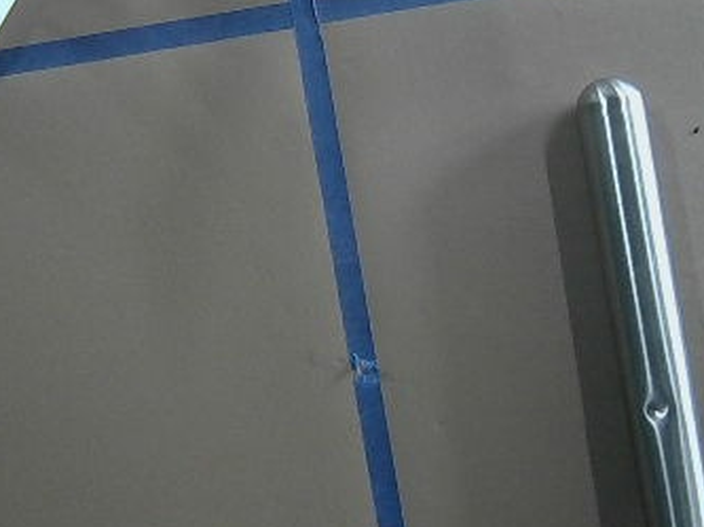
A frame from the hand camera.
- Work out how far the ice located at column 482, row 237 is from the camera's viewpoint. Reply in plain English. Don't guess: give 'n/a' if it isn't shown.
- n/a
